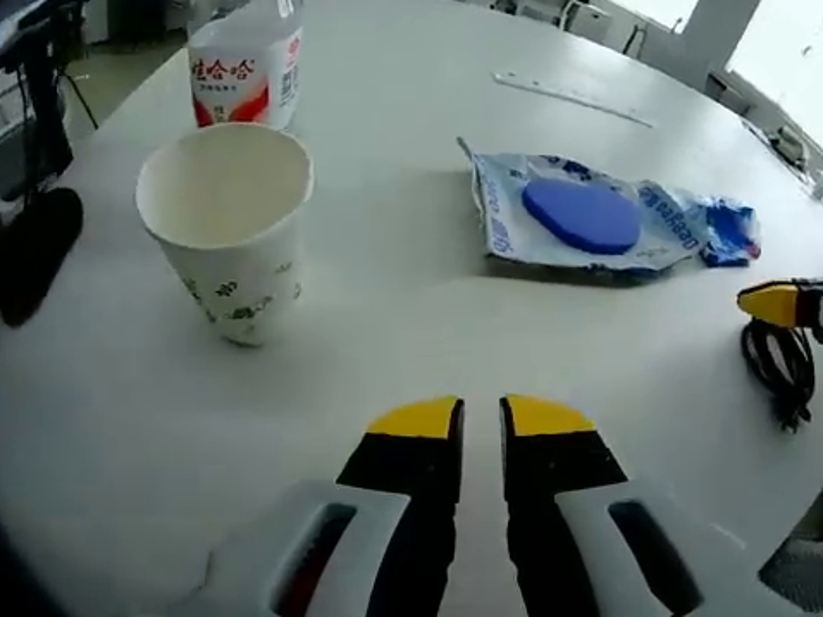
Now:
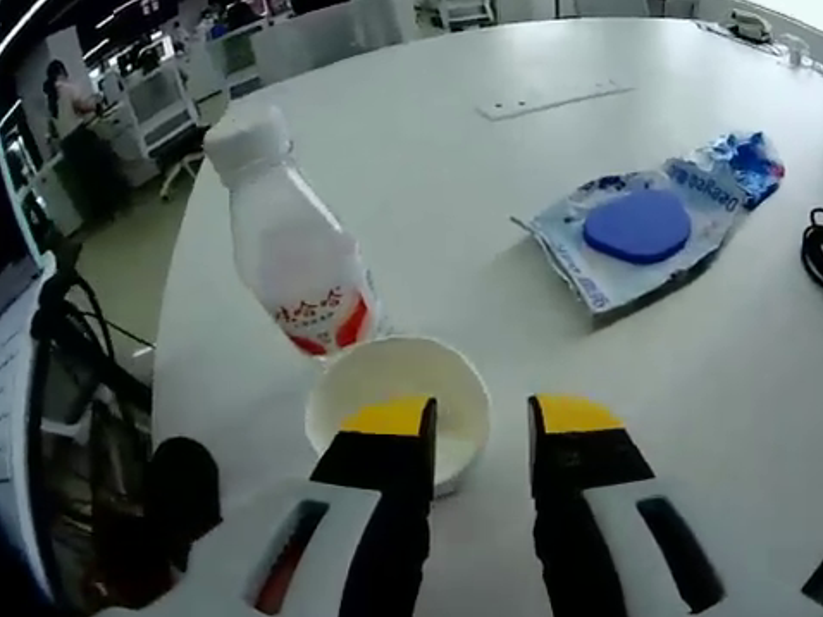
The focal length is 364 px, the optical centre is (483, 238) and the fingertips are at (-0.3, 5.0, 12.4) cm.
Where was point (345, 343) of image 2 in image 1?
[229, 121]
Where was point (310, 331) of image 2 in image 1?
[211, 99]
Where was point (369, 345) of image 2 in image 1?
[246, 126]
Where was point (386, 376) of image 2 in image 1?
[243, 166]
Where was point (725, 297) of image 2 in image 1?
[643, 321]
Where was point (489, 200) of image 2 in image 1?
[450, 130]
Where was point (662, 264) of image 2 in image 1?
[589, 255]
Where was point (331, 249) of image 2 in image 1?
[266, 26]
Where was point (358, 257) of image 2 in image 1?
[288, 53]
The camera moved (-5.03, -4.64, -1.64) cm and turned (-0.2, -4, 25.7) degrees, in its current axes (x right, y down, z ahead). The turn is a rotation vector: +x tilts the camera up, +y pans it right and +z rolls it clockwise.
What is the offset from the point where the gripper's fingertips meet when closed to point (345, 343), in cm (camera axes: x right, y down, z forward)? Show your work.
Match in image 1: (229, 121)
Lens distortion: large, but it has little effect on this depth
With the camera's turn undone = (229, 121) rotated by (0.2, 4, -25.7) degrees = (240, 236)
Shift in y = 236 - 343 = -107 px
Pixels from centre = 236 - 238 = -2 px
Depth = (focal length · move down - pixels from centre · move ahead) / shift = (364 · (-4.64) - (-2) · (-1.64)) / (-107) = (-1688.96 - 3.28) / (-107) = -1692.24 / (-107) = 15.8 cm
Right of the camera ≈ -6.5 cm
Down from the camera ≈ 5.0 cm
Offset = (right, down, depth) - fingertips = (-6.5, 5.0, 15.8) - (-0.3, 5.0, 12.4) = (-6.2, 0.0, 3.4) cm
Between the fingers? no
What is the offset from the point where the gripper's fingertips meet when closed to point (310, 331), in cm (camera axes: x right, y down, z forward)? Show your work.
Match in image 1: (211, 99)
Lens distortion: too large to triangulate
Estimated depth ≈ 14.4 cm
Right of the camera ≈ -7.6 cm
Down from the camera ≈ 4.1 cm
Offset = (right, down, depth) - fingertips = (-7.6, 4.1, 14.4) - (-0.3, 5.0, 12.4) = (-7.3, -0.9, 2.0) cm
Between the fingers? no
